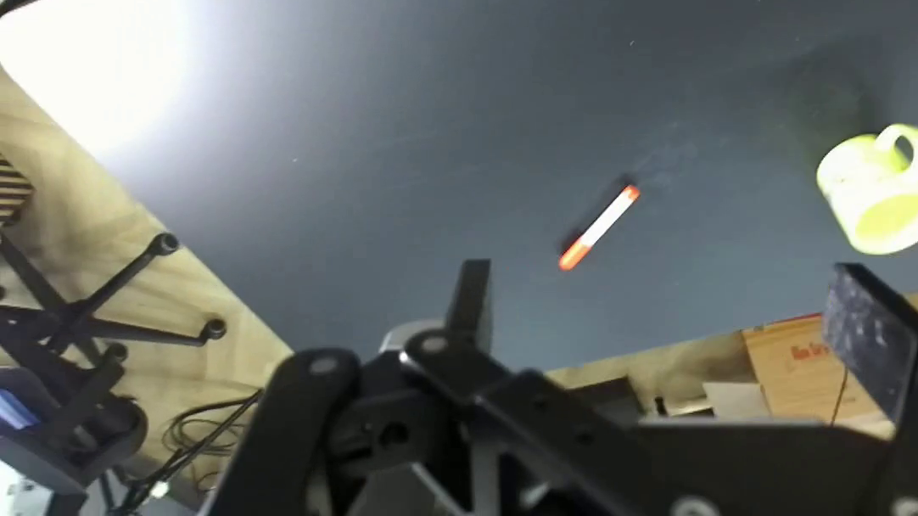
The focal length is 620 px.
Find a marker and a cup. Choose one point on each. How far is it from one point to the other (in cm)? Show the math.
Marker: pixel (579, 249), depth ≈ 75.2 cm
Cup: pixel (884, 200), depth ≈ 64.4 cm
Offset in the image plane ≈ 31.5 cm
Depth offset = 75.2 - 64.4 = 10.8 cm
Straight-line distance = √(offset in the image plane² + depth offset²) = √(31.5² + 10.8²) = 33.3 cm
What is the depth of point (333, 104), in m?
0.634
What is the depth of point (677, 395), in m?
2.339
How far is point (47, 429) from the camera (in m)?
1.415
